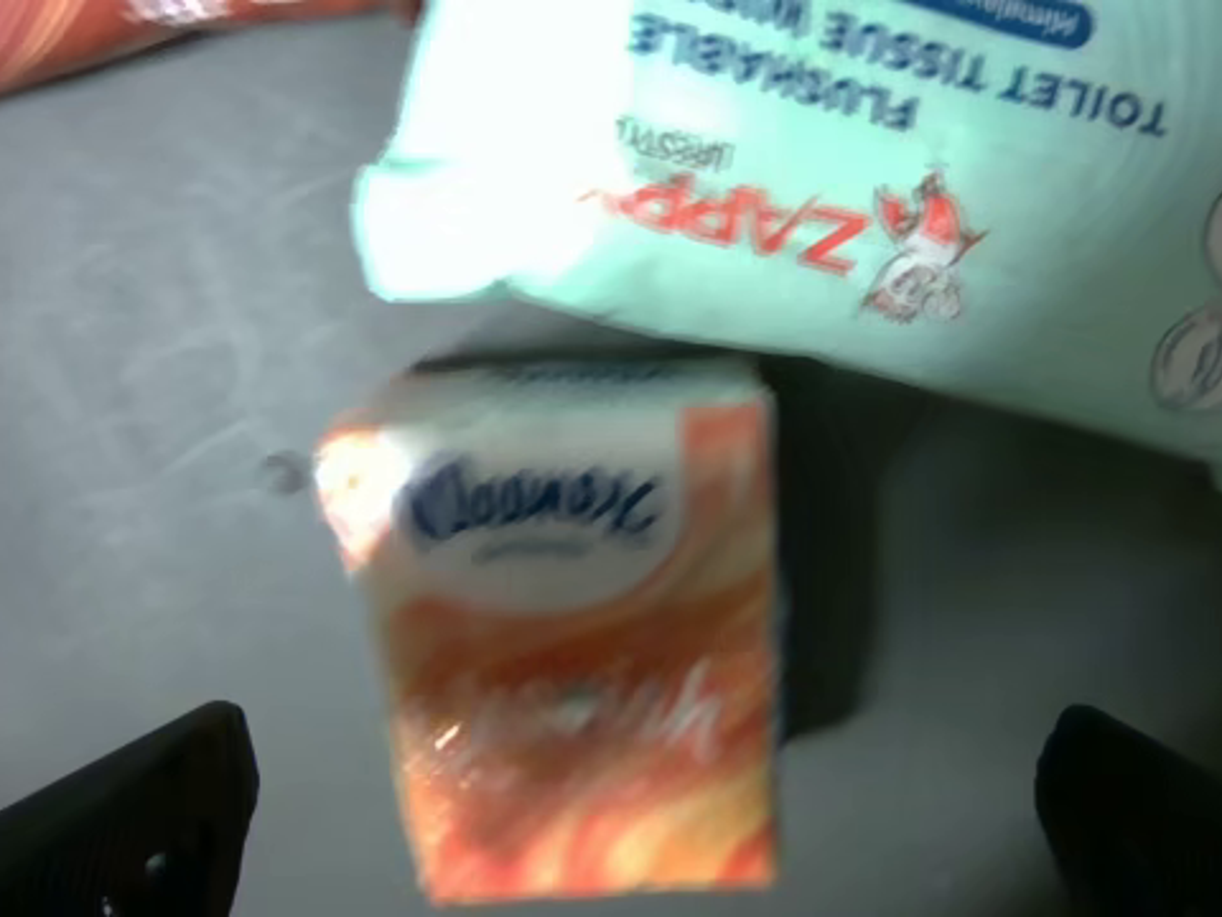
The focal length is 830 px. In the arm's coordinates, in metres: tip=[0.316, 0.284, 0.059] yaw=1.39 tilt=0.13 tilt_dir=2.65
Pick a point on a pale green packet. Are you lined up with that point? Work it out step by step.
Pale green packet: at (1067, 207)
Spot straight below the gripper: (629, 712)
Gap right in the image ≈ 0.052 m
Gap up in the image ≈ 0.060 m
Image right, in the arm's axes = (cos(yaw), sin(yaw)) = (cos(1.39), sin(1.39)) = (0.180, 0.984)
Image up, in the arm's axes = (-sin(yaw), cos(yaw)) = (-0.984, 0.180)
Move = gap right × image right + gap up × image up = 0.052 × (0.180, 0.984) + 0.060 × (-0.984, 0.180) = (-0.050, 0.062) m
Target = tip + move = (0.316, 0.284) + (-0.050, 0.062) = (0.266, 0.346) m
Distance to move = √((-0.050)² + 0.062²) = 0.080 m
Lined up (within 0.02 m)? 0.080 ≥ 0.02, so no
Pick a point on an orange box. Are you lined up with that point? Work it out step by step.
Orange box: at (546, 497)
Spot straight below the gripper: (629, 712)
Gap right in the image ≈ -0.009 m
Gap up in the image ≈ 0.028 m
Image right, in the arm's axes = (cos(yaw), sin(yaw)) = (cos(1.39), sin(1.39)) = (0.180, 0.984)
Image up, in the arm's axes = (-sin(yaw), cos(yaw)) = (-0.984, 0.180)
Move = gap right × image right + gap up × image up = -0.009 × (0.180, 0.984) + 0.028 × (-0.984, 0.180) = (-0.029, -0.004) m
Target = tip + move = (0.316, 0.284) + (-0.029, -0.004) = (0.287, 0.280) m
Distance to move = √((-0.029)² + (-0.004)²) = 0.029 m
Lined up (within 0.02 m)? 0.029 ≥ 0.02, so no
